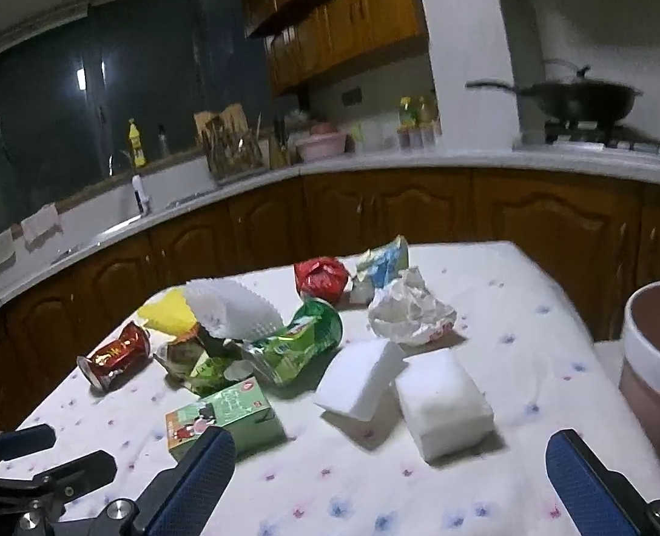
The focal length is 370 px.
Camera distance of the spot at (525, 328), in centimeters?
31.1 cm.
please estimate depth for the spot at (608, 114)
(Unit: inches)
29.6 in.
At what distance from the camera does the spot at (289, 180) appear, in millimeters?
1645 mm.
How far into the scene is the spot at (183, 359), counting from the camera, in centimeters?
36.5 cm.
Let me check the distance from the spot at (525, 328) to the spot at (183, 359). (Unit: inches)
13.6 in.
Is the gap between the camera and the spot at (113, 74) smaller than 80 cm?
No.
